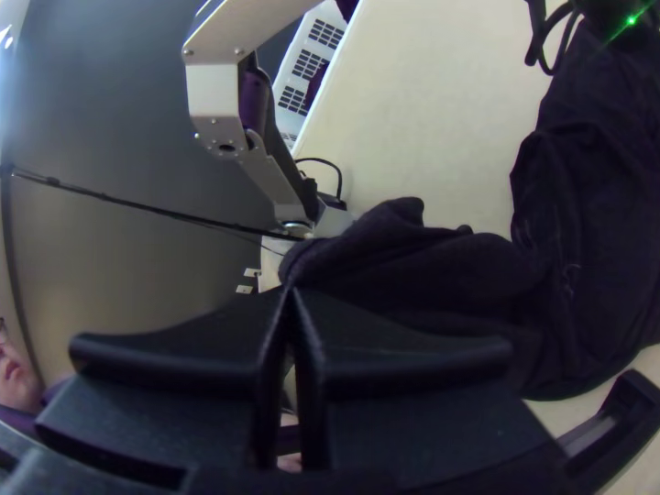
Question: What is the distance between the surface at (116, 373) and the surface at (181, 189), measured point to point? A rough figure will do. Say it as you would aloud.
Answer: one hundred seventy-three centimetres

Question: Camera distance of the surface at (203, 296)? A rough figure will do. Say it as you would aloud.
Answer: two hundred nine centimetres

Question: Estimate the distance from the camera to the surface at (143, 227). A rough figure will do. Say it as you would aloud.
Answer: one hundred sixty-three centimetres

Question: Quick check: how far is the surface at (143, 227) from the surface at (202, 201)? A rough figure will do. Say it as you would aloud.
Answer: forty-two centimetres

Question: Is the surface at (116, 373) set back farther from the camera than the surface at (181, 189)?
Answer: no

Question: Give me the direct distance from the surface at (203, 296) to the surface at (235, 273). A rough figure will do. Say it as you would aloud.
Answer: thirty centimetres

